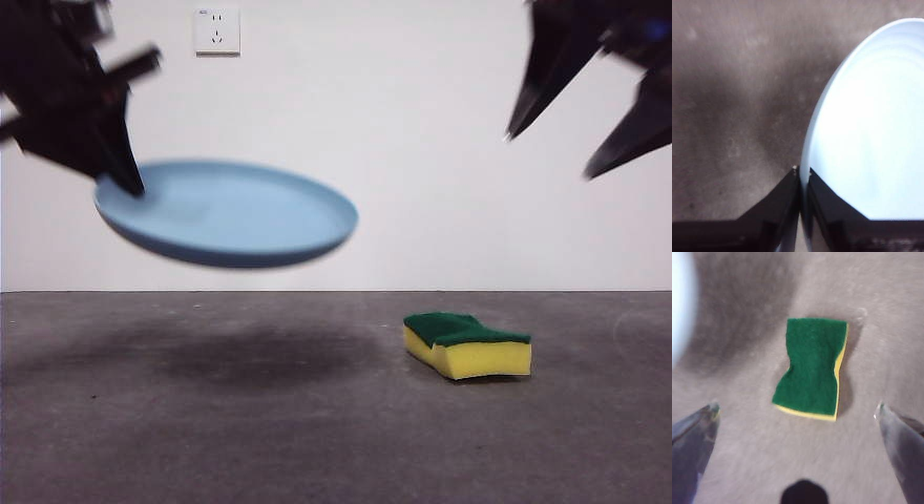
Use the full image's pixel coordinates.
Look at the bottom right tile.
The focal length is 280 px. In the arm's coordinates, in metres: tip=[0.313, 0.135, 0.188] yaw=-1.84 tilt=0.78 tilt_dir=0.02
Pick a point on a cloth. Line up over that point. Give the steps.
Cloth: at (811, 368)
Spot straight below the gripper: (846, 446)
Error right in the picture ≈ -0.027 m
Error up in the picture ≈ 0.074 m
Picture right, in the arm's axes = (cos(yaw), sin(yaw)) = (cos(-1.84), sin(-1.84)) = (-0.266, -0.964)
Picture up, in the arm's axes = (-sin(yaw), cos(yaw)) = (0.964, -0.266)
Move = error right * picture right + error up * picture up = -0.027 * (-0.266, -0.964) + 0.074 * (0.964, -0.266) = (0.079, 0.006) m
New position = tip + move = (0.313, 0.135) + (0.079, 0.006) = (0.392, 0.141) m
Length of the move = sqrt(0.079^2 + 0.006^2) = 0.079 m
Lined up to begin with (within 0.02 m)? 0.079 >= 0.02, so no
